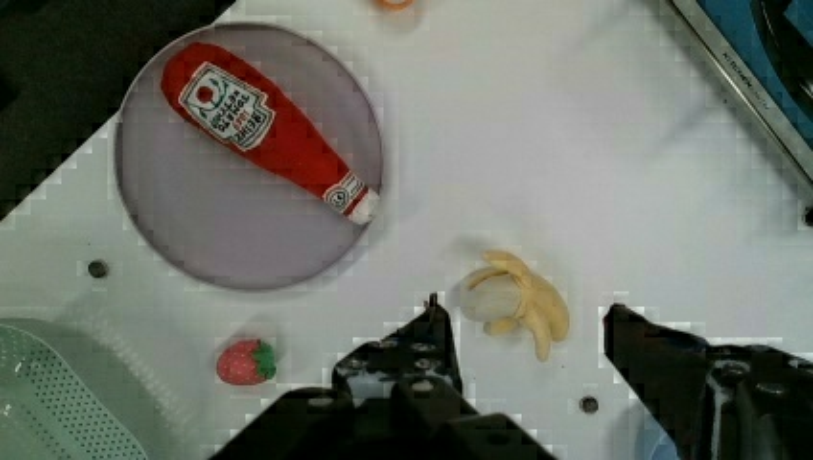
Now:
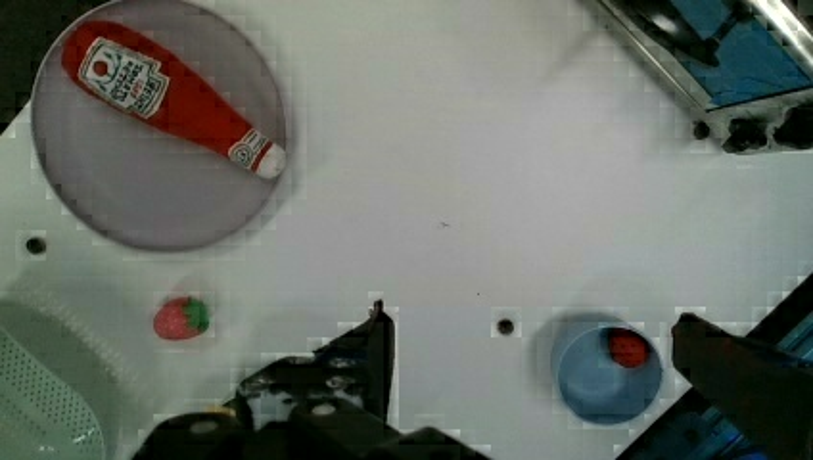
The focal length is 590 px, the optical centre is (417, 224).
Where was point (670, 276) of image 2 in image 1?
[558, 220]
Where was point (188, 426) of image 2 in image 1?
on the gripper
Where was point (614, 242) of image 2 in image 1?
[505, 178]
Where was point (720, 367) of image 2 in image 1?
on the gripper
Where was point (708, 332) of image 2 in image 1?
on the gripper
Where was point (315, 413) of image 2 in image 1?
on the gripper
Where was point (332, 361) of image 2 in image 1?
on the gripper
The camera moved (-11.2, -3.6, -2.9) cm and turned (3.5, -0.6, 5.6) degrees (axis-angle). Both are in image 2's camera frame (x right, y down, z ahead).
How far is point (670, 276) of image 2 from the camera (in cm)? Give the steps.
Same point in image 1: (558, 220)
Lens distortion: small
Without the rotation = (558, 220) rotated by (-3.5, 0.6, -5.6) degrees = (565, 242)
Parallax in x = 565 - 670 = -105 px
Pixels from centre = 565 - 417 = 148 px
Depth = (focal length · move right - pixels from centre · move ahead) / parallax = (590 · (-11.2) - 148 · (-2.9)) / (-105) = (-6608 - (-429.2)) / (-105) = -6178.8 / (-105) = 58.8 cm
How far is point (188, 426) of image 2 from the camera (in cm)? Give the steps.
Same point in image 1: it moves with the camera, so can't triangulate
Estimated depth ≈ 9.5 cm
